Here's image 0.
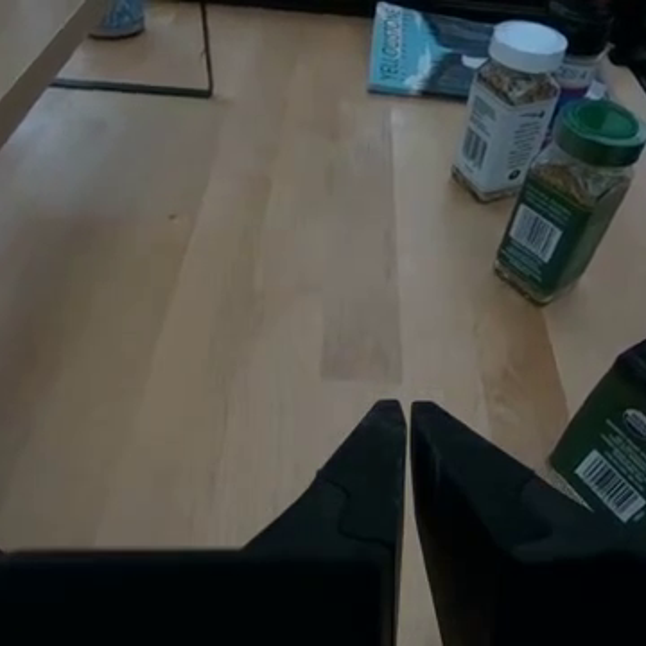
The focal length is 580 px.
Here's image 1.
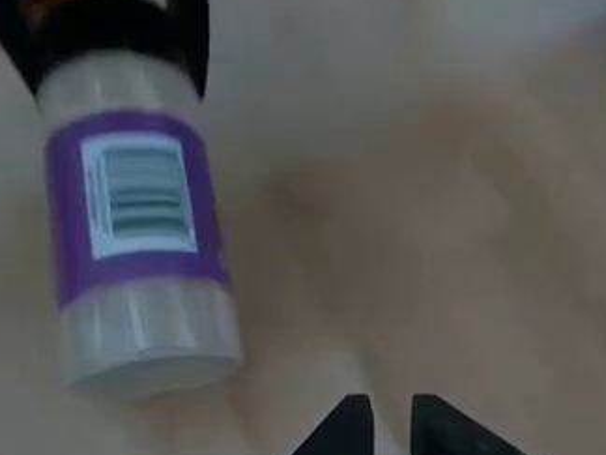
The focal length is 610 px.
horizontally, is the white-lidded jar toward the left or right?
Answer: left
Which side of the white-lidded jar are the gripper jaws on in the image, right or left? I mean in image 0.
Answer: left
